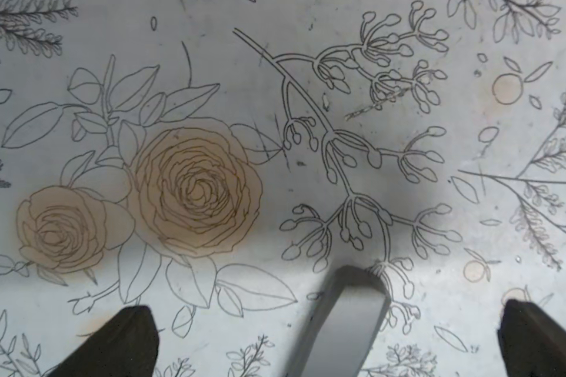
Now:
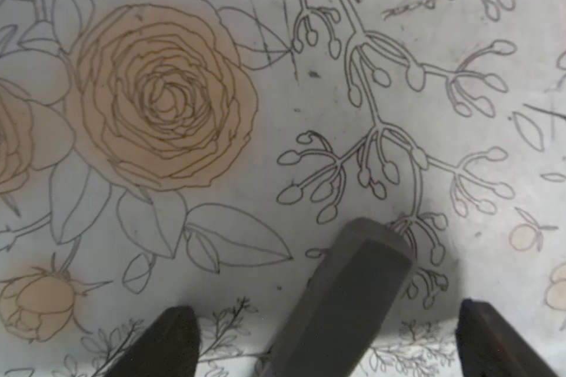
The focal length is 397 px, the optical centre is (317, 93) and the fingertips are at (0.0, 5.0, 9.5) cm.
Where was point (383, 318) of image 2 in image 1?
[372, 344]
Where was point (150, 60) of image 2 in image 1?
[185, 165]
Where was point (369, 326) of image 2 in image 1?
[362, 349]
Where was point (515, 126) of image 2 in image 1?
[454, 187]
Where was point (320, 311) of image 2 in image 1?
[321, 341]
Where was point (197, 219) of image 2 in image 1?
[224, 276]
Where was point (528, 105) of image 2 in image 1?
[461, 170]
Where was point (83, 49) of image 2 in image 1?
[139, 161]
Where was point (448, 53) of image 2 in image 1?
[396, 139]
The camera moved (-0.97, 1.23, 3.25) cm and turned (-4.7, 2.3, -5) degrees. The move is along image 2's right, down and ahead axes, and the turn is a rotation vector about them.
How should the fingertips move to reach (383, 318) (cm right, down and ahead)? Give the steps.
Match in image 1: (372, 344)
Lens distortion: small
Without the rotation = (372, 344) rotated by (4.7, -2.3, 5) degrees = (334, 303)
Parallax in x = 334 - 383 = -49 px
Pixels from centre = 334 - 317 = 17 px
Depth = (focal length · move right - pixels from centre · move ahead) / parallax = (397 · (-0.97) - 17 · 3.25) / (-49) = (-385.09 - 55.25) / (-49) = -440.34 / (-49) = 9.0 cm
Right of the camera ≈ 1.5 cm
Down from the camera ≈ 4.8 cm
Offset = (right, down, depth) - fingertips = (1.5, 4.8, 9.0) - (0.0, 5.0, 9.5) = (1.5, -0.2, -0.5) cm
Would closing now pinch that exact spot? yes
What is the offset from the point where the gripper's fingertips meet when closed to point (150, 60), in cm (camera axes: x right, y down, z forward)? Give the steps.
Match in image 1: (185, 165)
Lens distortion: small, but non-square pixels can throw off triangulation
Depth by eye ≈ 7.8 cm
Right of the camera = (x - centre x) · depth / focal length = (150 - 317) · 7.8 / 397 = -3.3 cm
Down from the camera = (y - centre y) · depth / focal length = (60 - 93) · 7.8 / 397 = -0.6 cm
Offset = (right, down, depth) - fingertips = (-3.3, -0.6, 7.8) - (0.0, 5.0, 9.5) = (-3.3, -5.6, -1.7) cm
Would closing now pinch that exact spot? no
